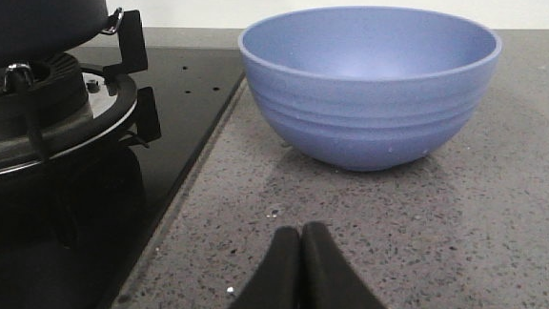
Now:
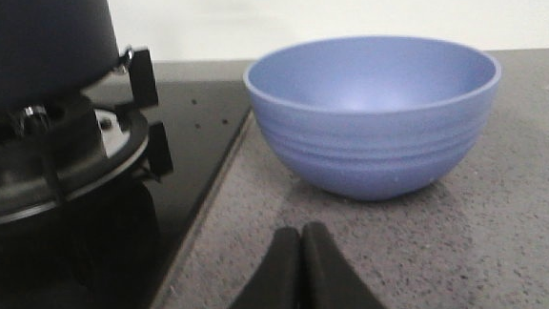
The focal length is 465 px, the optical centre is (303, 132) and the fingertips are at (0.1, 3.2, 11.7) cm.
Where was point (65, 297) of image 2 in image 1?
[47, 255]
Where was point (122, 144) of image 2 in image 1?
[109, 106]
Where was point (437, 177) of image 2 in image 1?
[429, 151]
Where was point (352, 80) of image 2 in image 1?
[349, 49]
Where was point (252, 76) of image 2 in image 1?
[246, 41]
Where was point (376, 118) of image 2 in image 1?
[373, 87]
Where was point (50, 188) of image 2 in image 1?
[34, 146]
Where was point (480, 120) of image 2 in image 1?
[478, 93]
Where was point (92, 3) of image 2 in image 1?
out of view
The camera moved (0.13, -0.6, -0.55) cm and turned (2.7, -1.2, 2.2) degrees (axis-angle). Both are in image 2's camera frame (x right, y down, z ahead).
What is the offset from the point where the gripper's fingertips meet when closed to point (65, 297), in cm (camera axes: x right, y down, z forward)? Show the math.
Same point in image 1: (47, 255)
Lens distortion: small, but there's too little parallax to triangulate reliably
Estimated depth ~ 21.7 cm
Right of the camera = (x - centre x) * depth / focal length = (65 - 303) * 21.7 / 465 = -11.1 cm
Down from the camera = (y - centre y) * depth / focal length = (297 - 132) * 21.7 / 465 = 7.7 cm
From the fingertips = (right, down, depth) - fingertips = (-11.1, 7.7, 21.7) - (0.1, 3.2, 11.7) = (-11.2, 4.5, 10.0) cm
Would the fingertips close on that exact spot? no
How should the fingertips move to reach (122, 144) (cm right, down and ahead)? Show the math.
Same point in image 1: (109, 106)
Lens distortion: small
Without the rotation = (109, 106) rotated by (-2.7, 1.2, -2.2) degrees = (120, 135)
Shift in y = 135 - 144 = -9 px, too small to triangulate
Estimated depth ~ 34.9 cm
Right of the camera = (x - centre x) * depth / focal length = (122 - 303) * 34.9 / 465 = -13.6 cm
Down from the camera = (y - centre y) * depth / focal length = (144 - 132) * 34.9 / 465 = 0.9 cm
From the fingertips = (right, down, depth) - fingertips = (-13.6, 0.9, 34.9) - (0.1, 3.2, 11.7) = (-13.7, -2.3, 23.2) cm
Would the fingertips close on that exact spot? no
